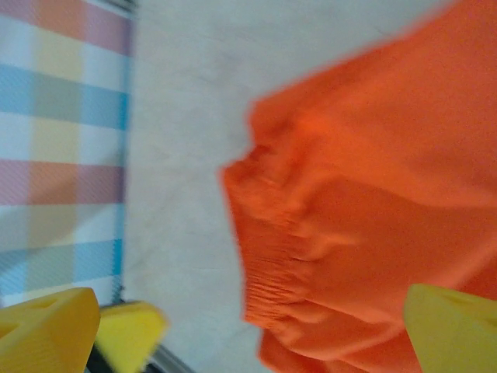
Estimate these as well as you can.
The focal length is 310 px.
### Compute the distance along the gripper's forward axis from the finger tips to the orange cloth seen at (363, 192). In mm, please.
154 mm

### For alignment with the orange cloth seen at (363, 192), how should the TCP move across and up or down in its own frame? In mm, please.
94 mm right / 41 mm down

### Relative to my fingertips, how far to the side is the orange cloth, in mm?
94 mm right

